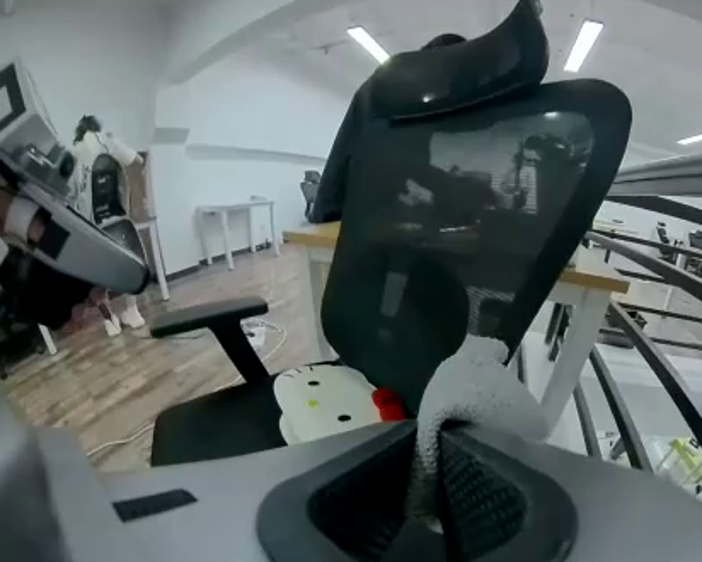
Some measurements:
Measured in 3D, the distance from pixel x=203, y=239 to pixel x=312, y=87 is 2950 mm.
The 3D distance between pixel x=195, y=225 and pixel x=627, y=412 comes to 3912 mm.
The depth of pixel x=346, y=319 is 528 mm.
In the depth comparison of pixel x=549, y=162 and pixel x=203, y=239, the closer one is pixel x=549, y=162.
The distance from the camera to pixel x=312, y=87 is 3896 mm.
